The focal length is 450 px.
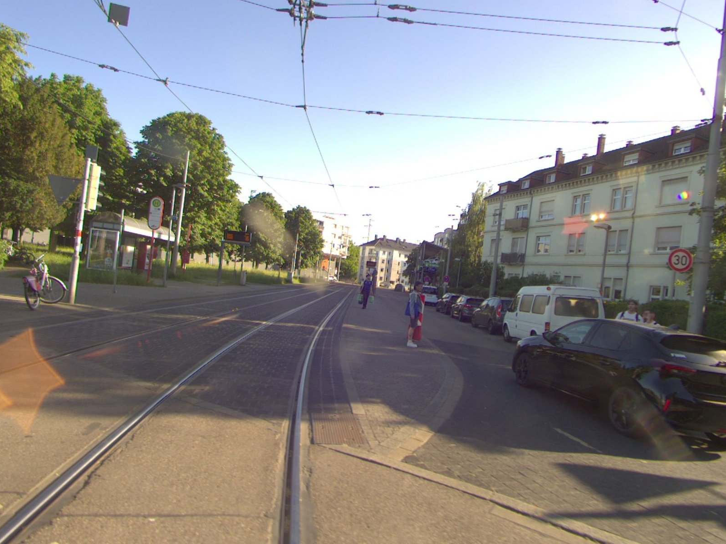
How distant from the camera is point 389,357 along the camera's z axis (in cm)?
925

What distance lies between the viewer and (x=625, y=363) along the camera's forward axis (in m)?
5.78

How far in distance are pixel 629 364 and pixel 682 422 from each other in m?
0.85

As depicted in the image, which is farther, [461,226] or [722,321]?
[461,226]

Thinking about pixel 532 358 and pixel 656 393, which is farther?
pixel 532 358

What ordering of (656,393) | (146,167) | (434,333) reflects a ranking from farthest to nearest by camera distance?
1. (146,167)
2. (434,333)
3. (656,393)

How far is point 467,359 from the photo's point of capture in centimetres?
1107

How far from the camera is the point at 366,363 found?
8370mm

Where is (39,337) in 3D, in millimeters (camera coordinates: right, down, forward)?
(-5197, 1025, 7251)

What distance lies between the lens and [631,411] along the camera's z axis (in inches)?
224

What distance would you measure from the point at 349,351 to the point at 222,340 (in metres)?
2.64

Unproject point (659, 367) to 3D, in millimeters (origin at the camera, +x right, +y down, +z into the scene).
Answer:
(3617, 1125, 5371)

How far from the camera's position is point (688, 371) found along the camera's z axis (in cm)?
522

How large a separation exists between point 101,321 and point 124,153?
1528 inches

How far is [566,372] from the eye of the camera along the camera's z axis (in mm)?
7077

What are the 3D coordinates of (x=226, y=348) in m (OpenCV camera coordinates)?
(-2.55, 1.38, 8.38)

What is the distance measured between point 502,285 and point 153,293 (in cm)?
2244

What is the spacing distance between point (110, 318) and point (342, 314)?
32.9ft

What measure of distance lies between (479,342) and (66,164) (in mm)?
23222

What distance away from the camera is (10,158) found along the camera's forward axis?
81.7 feet

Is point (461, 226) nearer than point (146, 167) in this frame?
No

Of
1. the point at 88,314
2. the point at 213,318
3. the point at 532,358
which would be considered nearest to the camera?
the point at 532,358

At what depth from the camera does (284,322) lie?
14.0m
